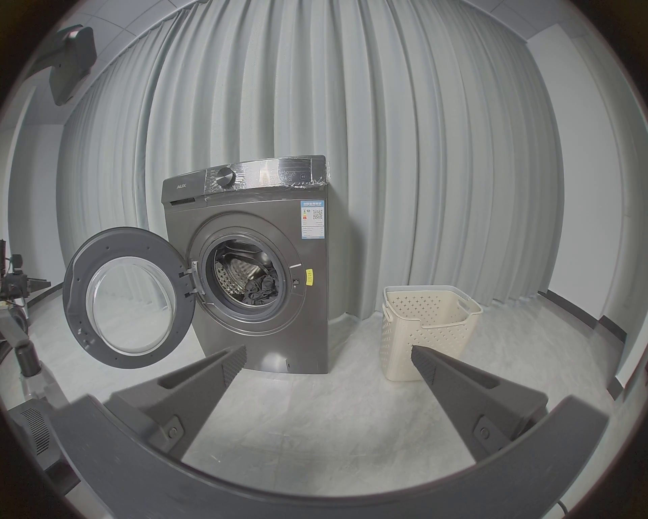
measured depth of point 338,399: 22.3 inches
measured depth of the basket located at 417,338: 21.3 inches
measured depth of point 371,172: 32.6 inches
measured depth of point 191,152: 30.2 inches
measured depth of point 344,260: 40.1 inches
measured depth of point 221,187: 17.7 inches
